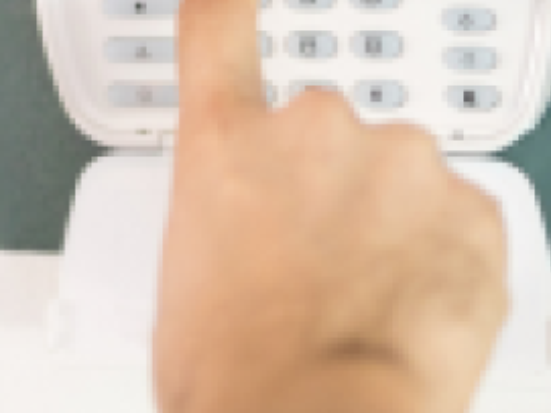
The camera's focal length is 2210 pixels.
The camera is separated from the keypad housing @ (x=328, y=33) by 640mm.
